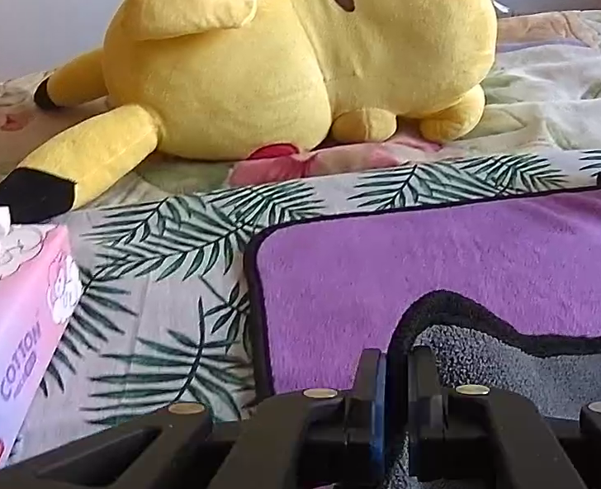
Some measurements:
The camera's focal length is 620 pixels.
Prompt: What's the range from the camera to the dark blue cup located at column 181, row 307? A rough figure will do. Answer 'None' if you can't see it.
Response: None

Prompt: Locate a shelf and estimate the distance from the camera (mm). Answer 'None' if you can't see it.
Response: None

Prompt: Can the camera see the purple towel right now?
Response: Yes

Prompt: How far is the big yellow plush toy located at column 295, row 44 from me, looking through this camera? A rough figure will do. Answer 'None' if you can't see it.
Response: 508 mm

